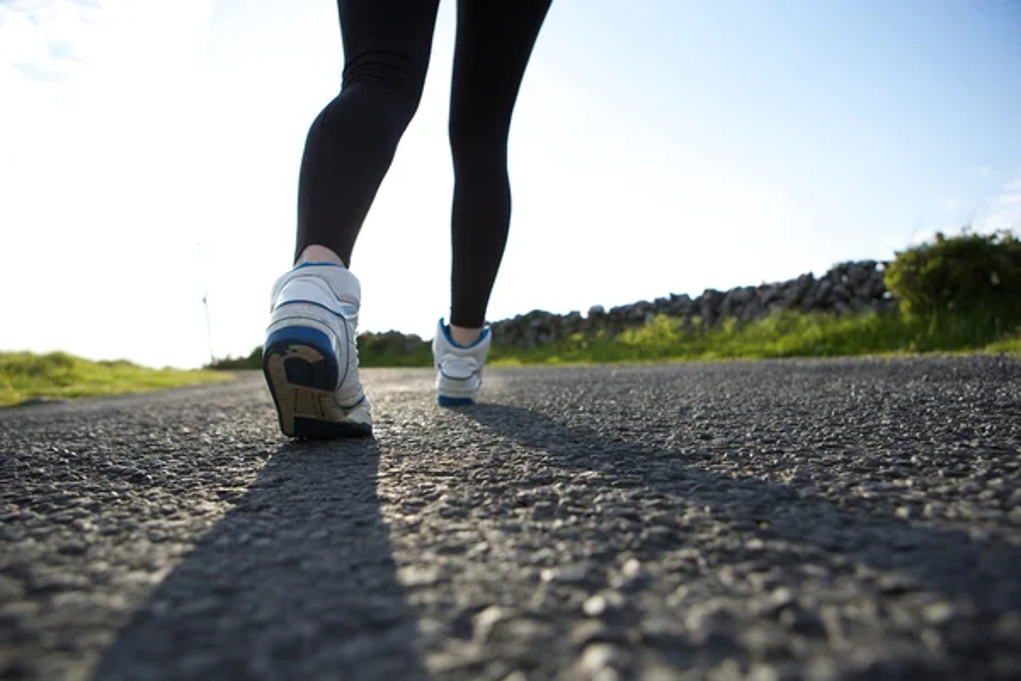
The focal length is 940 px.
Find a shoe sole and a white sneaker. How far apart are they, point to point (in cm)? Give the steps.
Shoe sole: pixel (307, 385), depth ≈ 101.9 cm
White sneaker: pixel (315, 353), depth ≈ 98.7 cm
Difference across the image ≈ 3.9 cm
Depth difference = 101.9 − 98.7 = 3.2 cm
Total distance = √(difference across the image² + depth difference²) = √(3.9² + 3.2²) = 5.0 cm
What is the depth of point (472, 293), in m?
1.513
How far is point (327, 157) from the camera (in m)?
1.062
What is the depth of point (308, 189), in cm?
106.0
